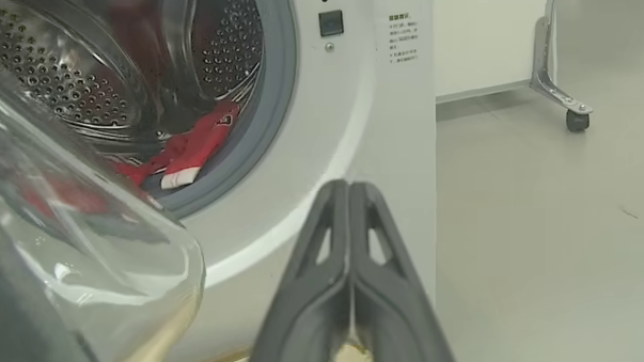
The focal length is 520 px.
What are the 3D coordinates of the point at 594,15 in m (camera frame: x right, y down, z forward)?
(1.048, -0.633, 1.922)

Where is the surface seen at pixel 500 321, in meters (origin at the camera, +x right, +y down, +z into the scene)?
(0.257, 0.201, 0.758)

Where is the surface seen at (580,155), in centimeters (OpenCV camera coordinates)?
(55.8, -5.4, 110.6)

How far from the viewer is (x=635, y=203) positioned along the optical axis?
954 mm

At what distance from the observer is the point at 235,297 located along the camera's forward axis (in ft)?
1.809

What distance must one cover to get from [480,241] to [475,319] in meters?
0.178

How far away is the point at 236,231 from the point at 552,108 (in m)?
1.053

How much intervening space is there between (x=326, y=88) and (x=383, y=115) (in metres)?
0.060

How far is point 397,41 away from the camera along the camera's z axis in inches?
17.86

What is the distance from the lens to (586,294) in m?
0.784

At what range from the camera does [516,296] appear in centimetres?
79.4

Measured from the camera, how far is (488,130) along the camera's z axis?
1234mm

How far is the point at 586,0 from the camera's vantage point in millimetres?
2109

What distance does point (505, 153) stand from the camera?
114.2cm

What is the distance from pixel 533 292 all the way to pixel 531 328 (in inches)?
2.84

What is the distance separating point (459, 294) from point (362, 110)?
1.433ft

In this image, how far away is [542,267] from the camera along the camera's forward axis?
0.839 metres
